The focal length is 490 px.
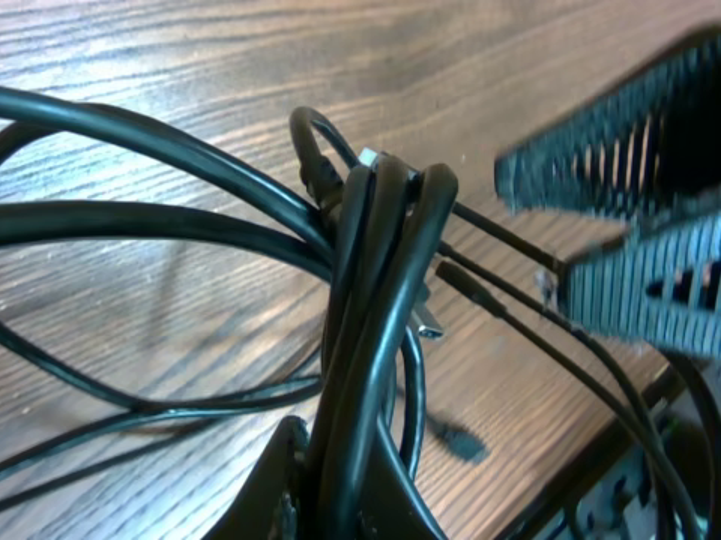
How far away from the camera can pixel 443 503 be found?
0.292 m

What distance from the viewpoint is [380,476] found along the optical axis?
0.070m

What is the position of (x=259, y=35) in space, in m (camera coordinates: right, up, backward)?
(-0.050, 0.116, -0.237)

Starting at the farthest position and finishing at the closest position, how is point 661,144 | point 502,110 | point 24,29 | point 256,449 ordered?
point 502,110
point 256,449
point 24,29
point 661,144

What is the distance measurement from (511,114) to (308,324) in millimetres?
198

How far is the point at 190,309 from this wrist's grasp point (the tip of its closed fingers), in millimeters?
142

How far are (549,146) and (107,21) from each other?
0.185 metres

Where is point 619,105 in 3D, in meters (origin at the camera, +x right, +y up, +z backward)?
(0.080, 0.051, -0.155)

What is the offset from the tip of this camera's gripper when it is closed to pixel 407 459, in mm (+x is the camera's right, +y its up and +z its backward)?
(20, -22, -49)

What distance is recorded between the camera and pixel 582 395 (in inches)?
14.22

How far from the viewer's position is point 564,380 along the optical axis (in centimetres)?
35.1

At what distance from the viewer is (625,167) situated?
0.163 meters

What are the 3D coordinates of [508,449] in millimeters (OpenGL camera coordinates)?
(95, -116, -321)

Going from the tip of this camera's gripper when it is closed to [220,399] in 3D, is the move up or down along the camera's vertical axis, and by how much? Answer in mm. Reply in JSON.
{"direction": "down", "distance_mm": 27}

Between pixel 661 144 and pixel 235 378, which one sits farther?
pixel 235 378

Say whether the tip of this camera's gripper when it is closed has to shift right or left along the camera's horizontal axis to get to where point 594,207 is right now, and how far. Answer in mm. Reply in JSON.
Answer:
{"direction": "right", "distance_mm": 85}

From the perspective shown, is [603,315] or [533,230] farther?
[533,230]

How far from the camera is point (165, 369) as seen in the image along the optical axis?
8.30 inches

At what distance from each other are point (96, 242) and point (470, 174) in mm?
215

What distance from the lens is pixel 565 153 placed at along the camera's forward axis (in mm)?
160

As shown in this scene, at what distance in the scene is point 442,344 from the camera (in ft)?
0.964

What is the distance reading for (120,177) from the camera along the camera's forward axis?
0.202 metres

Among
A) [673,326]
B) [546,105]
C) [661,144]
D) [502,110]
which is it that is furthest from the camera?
[546,105]

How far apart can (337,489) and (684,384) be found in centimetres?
43.6

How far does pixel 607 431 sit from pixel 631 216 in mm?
265

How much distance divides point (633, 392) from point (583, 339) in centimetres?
7.3

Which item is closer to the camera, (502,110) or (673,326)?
(673,326)
